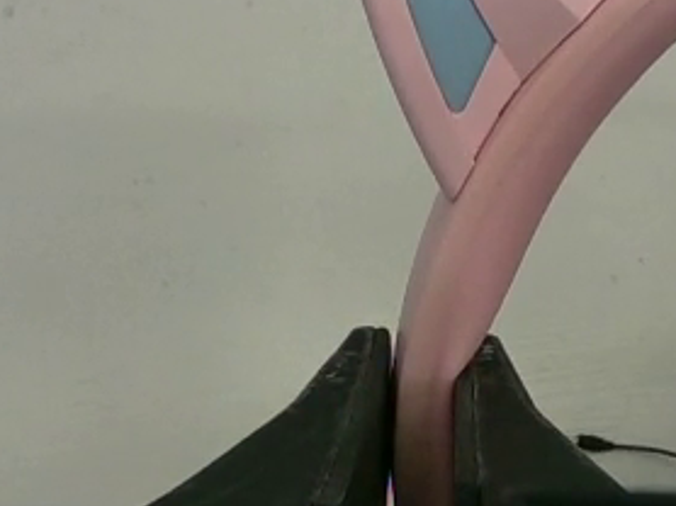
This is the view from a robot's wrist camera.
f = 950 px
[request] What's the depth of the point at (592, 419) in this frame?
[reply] 20.7 inches
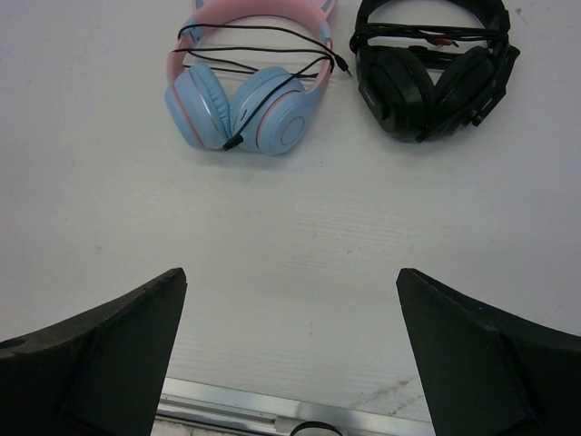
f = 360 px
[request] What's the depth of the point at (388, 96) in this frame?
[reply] 13.2 inches
